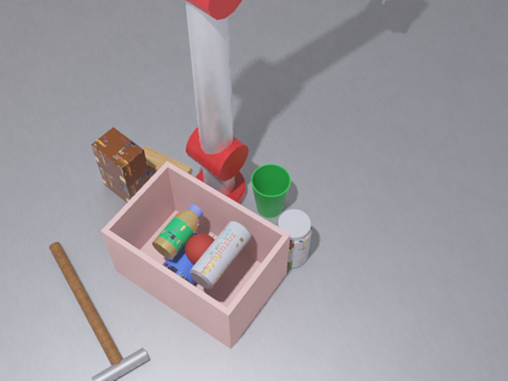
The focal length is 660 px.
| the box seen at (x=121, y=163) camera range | 1.36 meters |
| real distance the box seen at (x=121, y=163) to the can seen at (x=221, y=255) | 0.30 meters |
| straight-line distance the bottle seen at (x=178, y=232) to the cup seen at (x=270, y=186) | 0.28 meters |
